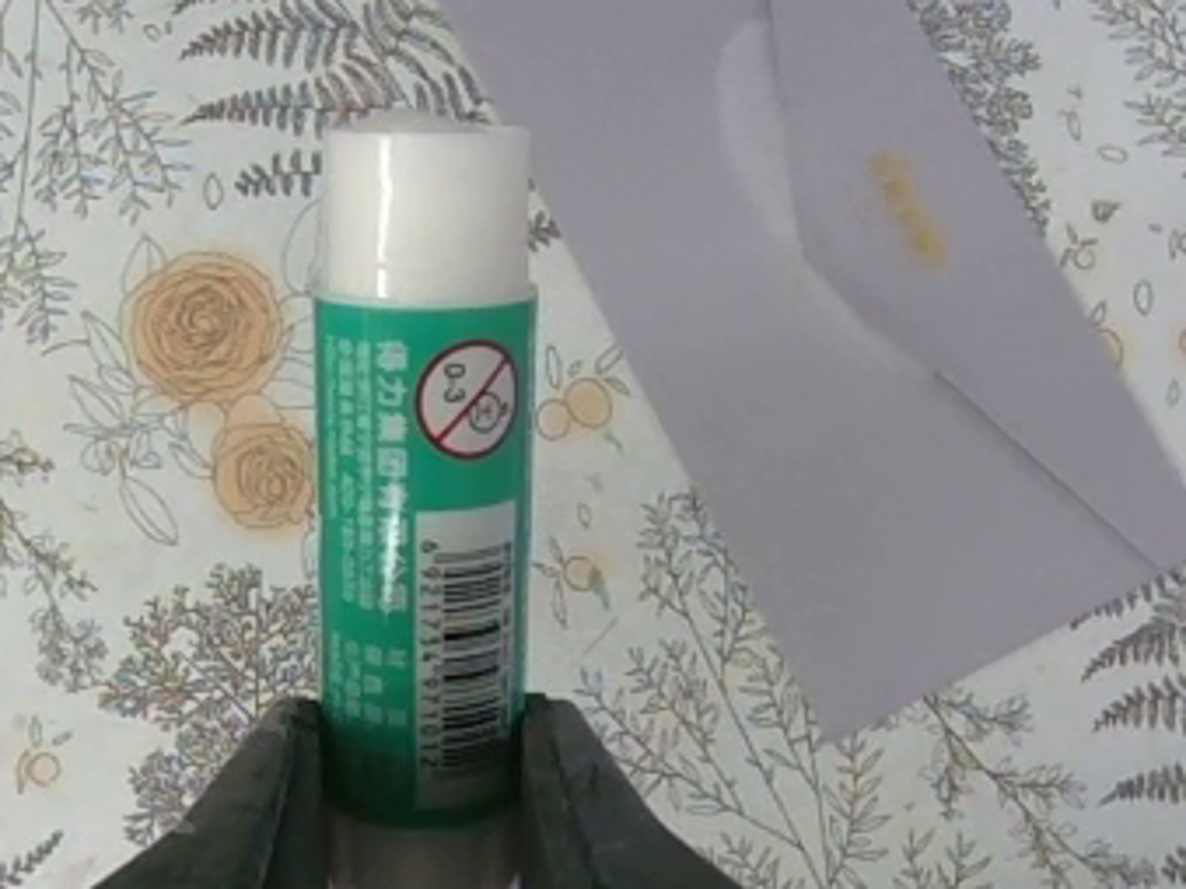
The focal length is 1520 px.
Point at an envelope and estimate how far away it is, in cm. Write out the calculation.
Position in the image: (904, 425)
Edges: (632, 366), (998, 170)
Apparent span = √((998 − 632)² + (366 − 170)²) = 415 px
Real span ≈ 10.9 cm
Distance = focal length × real span / apparent span = 1520 × 10.9 / 415 = 39.9 cm
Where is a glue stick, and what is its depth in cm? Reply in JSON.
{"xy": [421, 302], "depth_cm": 12.2}
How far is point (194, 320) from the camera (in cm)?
38.3
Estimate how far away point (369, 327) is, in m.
0.12
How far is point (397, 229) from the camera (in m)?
0.12
